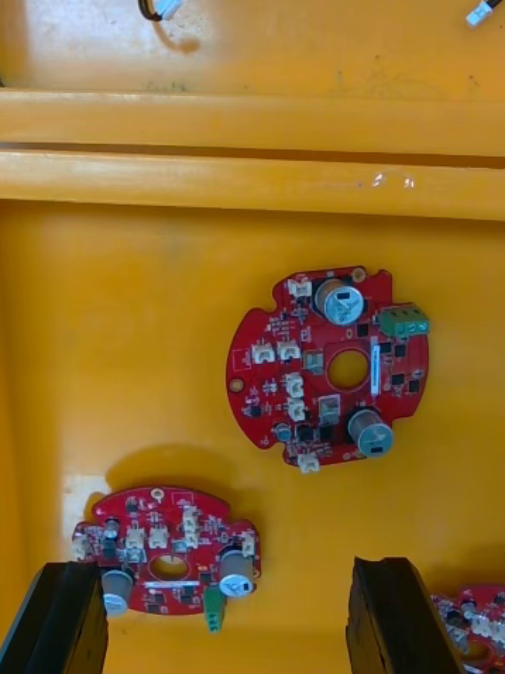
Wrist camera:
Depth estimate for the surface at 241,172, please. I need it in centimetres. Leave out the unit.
16.5
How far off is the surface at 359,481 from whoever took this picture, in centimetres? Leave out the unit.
27.5
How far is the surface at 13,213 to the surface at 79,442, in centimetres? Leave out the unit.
11.1
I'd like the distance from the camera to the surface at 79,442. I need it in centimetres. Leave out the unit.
26.7
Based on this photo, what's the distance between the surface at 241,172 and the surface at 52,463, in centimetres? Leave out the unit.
18.1
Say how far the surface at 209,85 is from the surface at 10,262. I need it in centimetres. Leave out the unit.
11.4
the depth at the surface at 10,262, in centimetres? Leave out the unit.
23.7
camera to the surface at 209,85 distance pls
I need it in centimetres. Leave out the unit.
21.5
